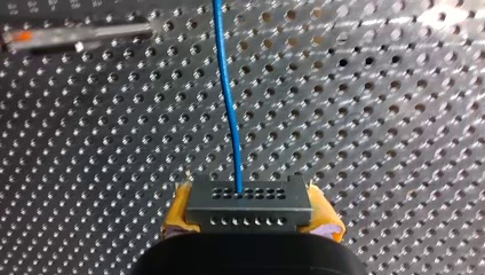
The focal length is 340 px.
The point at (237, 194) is 19cm above the table.
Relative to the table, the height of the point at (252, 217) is 20cm.
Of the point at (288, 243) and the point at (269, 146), the point at (269, 146) is lower.
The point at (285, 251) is 23cm above the table.
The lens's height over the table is 29cm.
